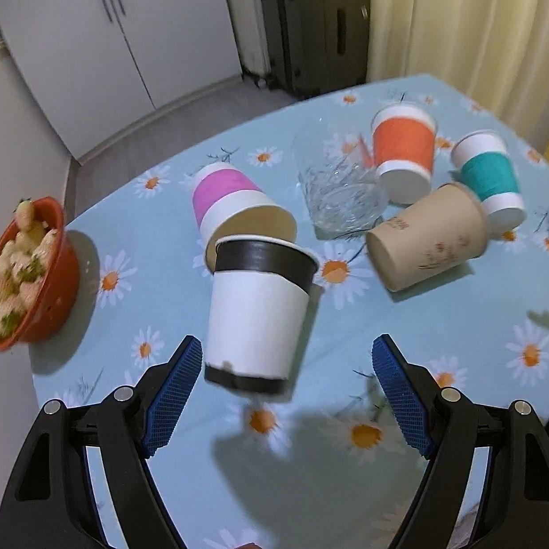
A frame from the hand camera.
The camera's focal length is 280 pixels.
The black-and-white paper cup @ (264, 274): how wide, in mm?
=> About 60 mm
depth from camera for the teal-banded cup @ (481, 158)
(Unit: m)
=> About 0.207 m
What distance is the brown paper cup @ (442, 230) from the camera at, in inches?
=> About 6.8 in
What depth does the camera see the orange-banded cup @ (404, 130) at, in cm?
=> About 22.3 cm
